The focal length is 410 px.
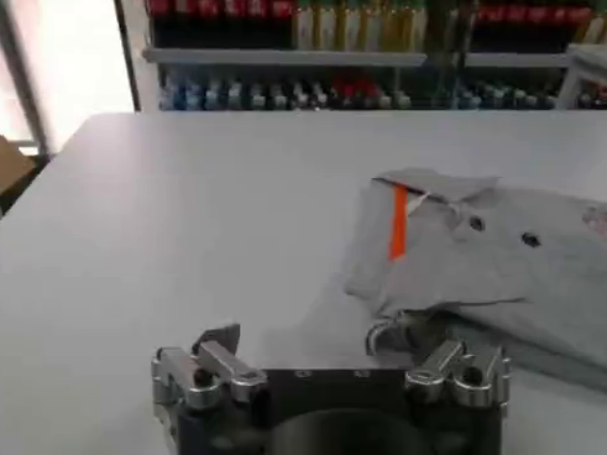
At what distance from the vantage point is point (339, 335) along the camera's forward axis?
0.265 m

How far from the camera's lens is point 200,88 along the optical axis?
140.3 centimetres

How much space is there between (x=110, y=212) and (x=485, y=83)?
152.0 centimetres

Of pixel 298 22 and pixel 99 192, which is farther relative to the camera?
pixel 298 22

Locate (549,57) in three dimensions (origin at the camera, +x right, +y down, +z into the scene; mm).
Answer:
(804, -556, 1336)

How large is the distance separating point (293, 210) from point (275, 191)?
0.041m

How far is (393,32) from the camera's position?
130.0 centimetres

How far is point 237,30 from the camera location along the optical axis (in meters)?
1.238

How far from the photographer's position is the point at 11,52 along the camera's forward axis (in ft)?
5.575

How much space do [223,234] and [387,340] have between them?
0.167 meters

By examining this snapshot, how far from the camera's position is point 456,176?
46.2 centimetres

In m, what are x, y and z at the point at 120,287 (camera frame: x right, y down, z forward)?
(-0.133, 0.043, 0.293)

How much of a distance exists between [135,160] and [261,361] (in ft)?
1.035

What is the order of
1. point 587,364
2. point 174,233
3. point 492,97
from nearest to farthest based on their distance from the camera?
point 587,364, point 174,233, point 492,97

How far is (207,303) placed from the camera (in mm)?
284

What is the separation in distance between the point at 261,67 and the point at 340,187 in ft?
3.964

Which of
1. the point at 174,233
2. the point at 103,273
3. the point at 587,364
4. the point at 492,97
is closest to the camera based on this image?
the point at 587,364

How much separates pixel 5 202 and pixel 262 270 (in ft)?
6.294

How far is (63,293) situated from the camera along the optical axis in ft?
0.933

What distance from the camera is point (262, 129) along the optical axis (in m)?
0.549

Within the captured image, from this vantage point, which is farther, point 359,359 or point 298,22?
point 298,22

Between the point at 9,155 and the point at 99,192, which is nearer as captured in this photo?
the point at 99,192

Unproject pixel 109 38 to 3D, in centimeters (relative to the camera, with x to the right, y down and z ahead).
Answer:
(-83.3, -80.8, 173.9)
